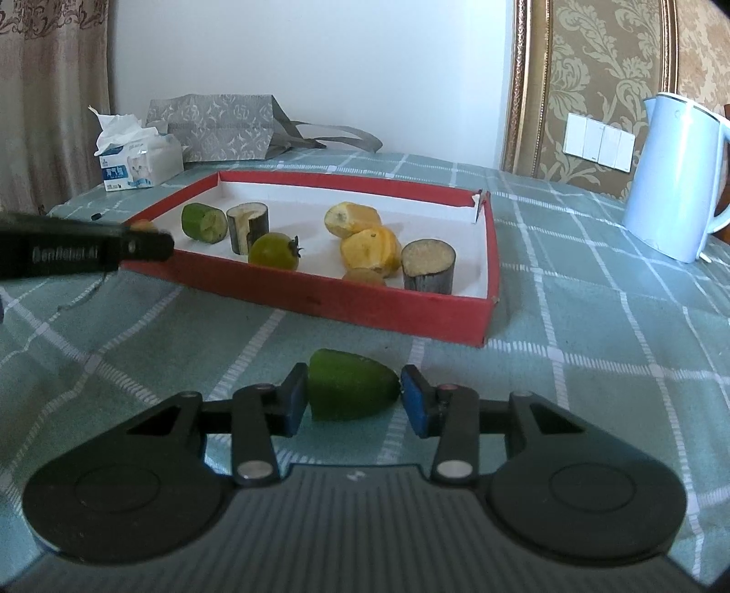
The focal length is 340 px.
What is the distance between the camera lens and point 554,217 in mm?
390

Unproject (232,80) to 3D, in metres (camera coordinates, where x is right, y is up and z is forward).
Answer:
(-0.335, 0.576, 0.768)

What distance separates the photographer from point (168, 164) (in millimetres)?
495

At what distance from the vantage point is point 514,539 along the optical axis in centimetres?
3.8

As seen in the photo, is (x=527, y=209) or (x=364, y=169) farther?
(x=364, y=169)

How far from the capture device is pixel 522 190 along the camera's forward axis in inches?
18.79

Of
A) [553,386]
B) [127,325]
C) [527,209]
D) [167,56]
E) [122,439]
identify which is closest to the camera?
[122,439]

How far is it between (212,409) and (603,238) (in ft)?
1.498

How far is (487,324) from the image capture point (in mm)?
185

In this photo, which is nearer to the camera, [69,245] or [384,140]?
[69,245]

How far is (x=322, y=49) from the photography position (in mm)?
678

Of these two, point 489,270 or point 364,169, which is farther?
point 364,169

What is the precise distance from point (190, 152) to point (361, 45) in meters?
0.466

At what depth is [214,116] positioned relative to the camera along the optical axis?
1.721 feet

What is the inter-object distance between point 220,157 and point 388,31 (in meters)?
0.486

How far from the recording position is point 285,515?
0.150 feet

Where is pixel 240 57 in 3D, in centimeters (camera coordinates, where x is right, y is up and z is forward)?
(-30.7, 62.8, 72.7)

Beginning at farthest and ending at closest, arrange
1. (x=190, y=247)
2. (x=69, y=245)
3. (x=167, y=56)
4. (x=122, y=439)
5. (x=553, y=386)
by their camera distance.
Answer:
(x=167, y=56)
(x=190, y=247)
(x=553, y=386)
(x=69, y=245)
(x=122, y=439)

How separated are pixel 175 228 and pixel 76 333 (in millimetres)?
167

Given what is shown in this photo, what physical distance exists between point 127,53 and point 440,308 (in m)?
1.309

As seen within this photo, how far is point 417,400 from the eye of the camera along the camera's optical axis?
101mm

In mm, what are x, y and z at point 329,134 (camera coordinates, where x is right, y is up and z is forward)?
(-47, 301, 614)

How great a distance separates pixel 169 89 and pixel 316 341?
41.60 inches
